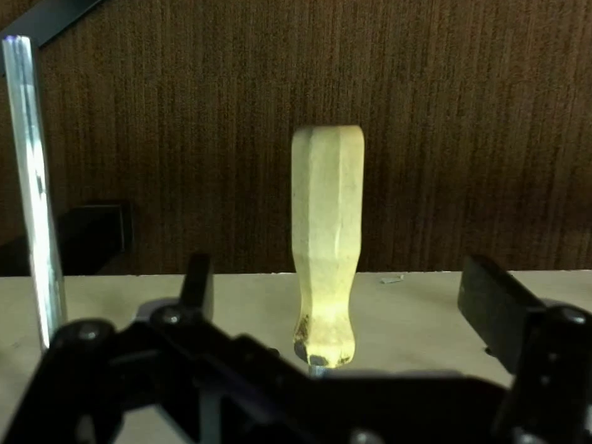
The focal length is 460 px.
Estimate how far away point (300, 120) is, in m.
1.03
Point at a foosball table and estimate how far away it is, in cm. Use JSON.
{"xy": [246, 299], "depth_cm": 43.4}
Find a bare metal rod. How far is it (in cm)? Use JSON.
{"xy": [34, 180], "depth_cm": 22.7}
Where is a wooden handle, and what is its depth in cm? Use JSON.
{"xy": [328, 200], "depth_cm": 21.0}
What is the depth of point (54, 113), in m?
1.04
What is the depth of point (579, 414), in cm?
7.6
